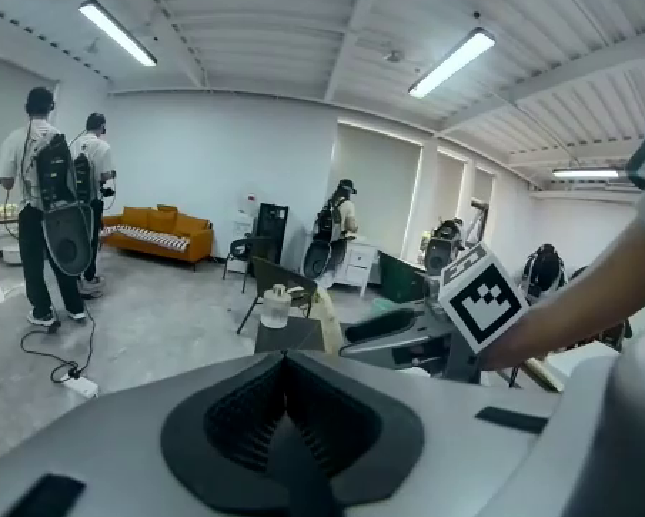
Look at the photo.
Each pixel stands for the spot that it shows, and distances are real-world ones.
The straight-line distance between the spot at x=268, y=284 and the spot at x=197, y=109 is 3.01 meters.
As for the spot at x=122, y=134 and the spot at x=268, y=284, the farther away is the spot at x=122, y=134.
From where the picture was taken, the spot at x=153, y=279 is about 1.94 meters away.
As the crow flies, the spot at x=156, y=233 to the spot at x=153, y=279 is 0.87 meters.
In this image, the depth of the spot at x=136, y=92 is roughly 2.09 meters.
